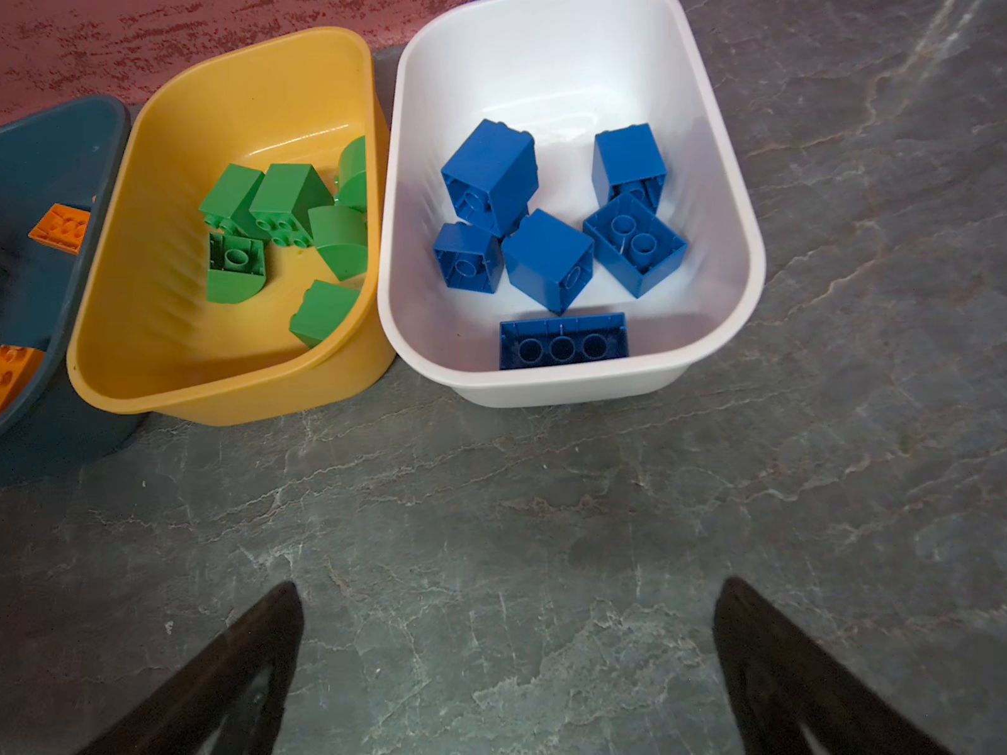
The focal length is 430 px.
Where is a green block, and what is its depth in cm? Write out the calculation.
Pixel: (327, 305)
Endpoints: (302, 341), (337, 286)
Size in the image = √((337 - 302)² + (341 - 286)²) = 65 px
Actual size ≈ 3.4 cm
Distance from the camera = focal length × actual size / size in the image = 430 × 3.4 / 65 = 22.5 cm
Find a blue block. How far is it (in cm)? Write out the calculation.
Pixel: (491, 171)
Endpoints: (453, 154), (532, 196)
Size in the image = √((532 - 453)² + (196 - 154)²) = 89 px
Actual size ≈ 4.5 cm
Distance from the camera = focal length × actual size / size in the image = 430 × 4.5 / 89 = 21.7 cm
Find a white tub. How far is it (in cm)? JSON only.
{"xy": [570, 69], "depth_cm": 29.5}
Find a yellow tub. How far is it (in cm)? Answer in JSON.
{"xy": [176, 355], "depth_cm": 26.3}
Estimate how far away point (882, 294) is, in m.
0.222
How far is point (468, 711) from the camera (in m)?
0.183
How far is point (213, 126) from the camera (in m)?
0.315
